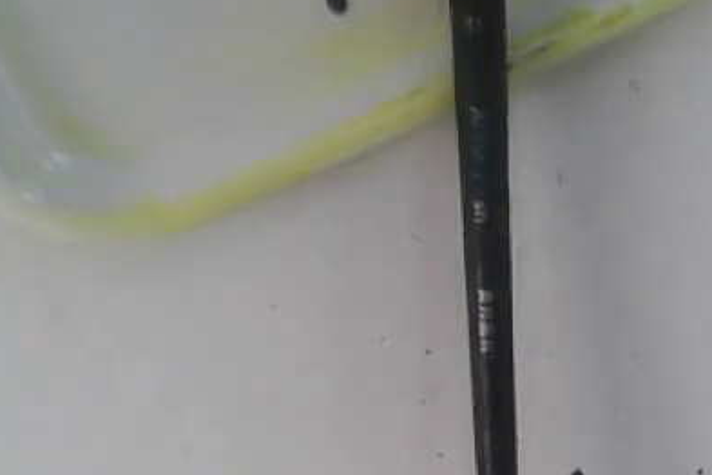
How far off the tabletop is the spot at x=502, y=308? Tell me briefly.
It's 2.4 centimeters up.
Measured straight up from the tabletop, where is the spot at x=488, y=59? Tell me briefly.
It's 2.0 centimeters up.
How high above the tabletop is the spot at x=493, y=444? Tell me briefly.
It's 2.4 centimeters up.
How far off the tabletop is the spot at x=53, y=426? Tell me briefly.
It's 0.0 centimeters up.
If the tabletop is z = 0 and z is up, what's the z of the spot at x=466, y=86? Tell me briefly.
Its height is 2.0 centimeters.
